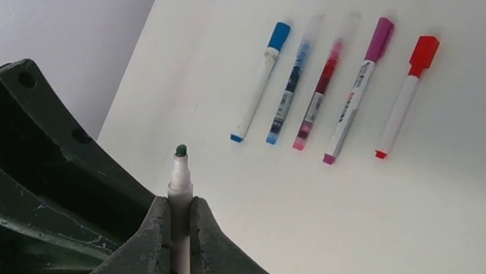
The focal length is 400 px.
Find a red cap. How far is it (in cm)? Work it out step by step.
Position in the image: (425, 49)
Opposite edges: (414, 75), (431, 36)
Size in pixels = √((431 - 414)² + (75 - 36)²) = 43 px
Real size ≈ 3.4 cm
Depth = focal length · real size / size in pixels = 400 · 3.4 / 43 = 31.6 cm
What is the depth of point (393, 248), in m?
0.306
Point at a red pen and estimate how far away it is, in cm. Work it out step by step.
Position in the image: (338, 46)
Opposite edges: (296, 148), (353, 14)
Size in pixels = √((353 - 296)² + (148 - 14)²) = 146 px
Real size ≈ 14.7 cm
Depth = focal length · real size / size in pixels = 400 · 14.7 / 146 = 40.3 cm
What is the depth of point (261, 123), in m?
0.449
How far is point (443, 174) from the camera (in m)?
0.296
